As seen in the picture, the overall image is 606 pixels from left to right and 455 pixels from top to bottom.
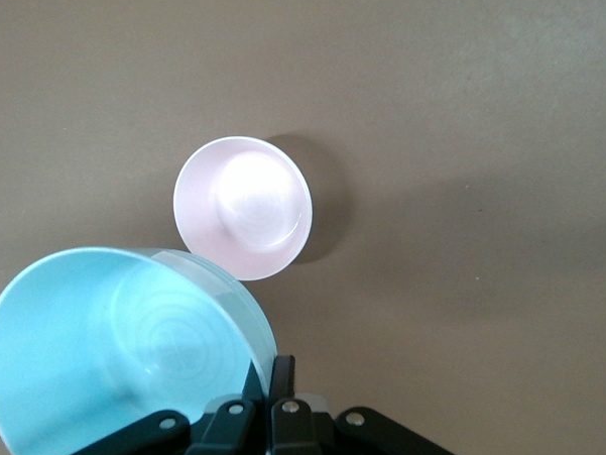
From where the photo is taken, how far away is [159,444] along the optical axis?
0.100m

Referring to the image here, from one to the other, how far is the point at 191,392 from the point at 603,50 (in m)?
0.351

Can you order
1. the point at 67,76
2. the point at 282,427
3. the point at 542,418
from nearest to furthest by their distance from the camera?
1. the point at 282,427
2. the point at 542,418
3. the point at 67,76

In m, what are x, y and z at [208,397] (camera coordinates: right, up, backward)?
(-0.044, -0.079, -0.179)

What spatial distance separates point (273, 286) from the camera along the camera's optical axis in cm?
38.1

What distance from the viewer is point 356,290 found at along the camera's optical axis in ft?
1.192

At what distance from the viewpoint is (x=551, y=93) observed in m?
0.294

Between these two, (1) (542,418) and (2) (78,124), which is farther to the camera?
(2) (78,124)

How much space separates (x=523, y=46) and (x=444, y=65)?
0.057 metres

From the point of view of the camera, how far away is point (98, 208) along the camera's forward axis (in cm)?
41.8

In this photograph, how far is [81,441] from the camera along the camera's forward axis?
0.159 meters

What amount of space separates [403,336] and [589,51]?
0.266 meters

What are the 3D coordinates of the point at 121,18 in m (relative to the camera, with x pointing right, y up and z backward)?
(-0.171, 0.196, -0.365)

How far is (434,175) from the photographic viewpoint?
1.071 ft

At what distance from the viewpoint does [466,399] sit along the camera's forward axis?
1.171ft

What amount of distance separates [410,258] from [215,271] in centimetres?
23.3

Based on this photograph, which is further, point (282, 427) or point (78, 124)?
point (78, 124)

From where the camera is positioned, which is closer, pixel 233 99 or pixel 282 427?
pixel 282 427

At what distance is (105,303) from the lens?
17.3 centimetres

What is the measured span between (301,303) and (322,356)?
0.058 meters

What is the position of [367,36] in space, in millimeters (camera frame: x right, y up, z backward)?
(52, 154, -318)

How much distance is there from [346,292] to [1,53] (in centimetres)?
43.4

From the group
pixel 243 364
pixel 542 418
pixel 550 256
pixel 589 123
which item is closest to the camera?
pixel 243 364
